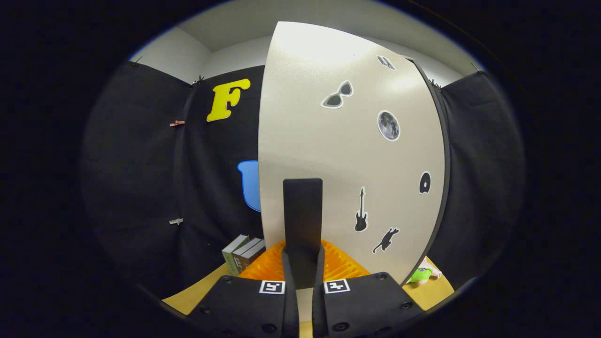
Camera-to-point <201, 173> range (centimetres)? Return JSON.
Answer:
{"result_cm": 84.4}
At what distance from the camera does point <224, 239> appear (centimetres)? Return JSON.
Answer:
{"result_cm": 85.0}
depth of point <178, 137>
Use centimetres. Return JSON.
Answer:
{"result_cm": 80.5}
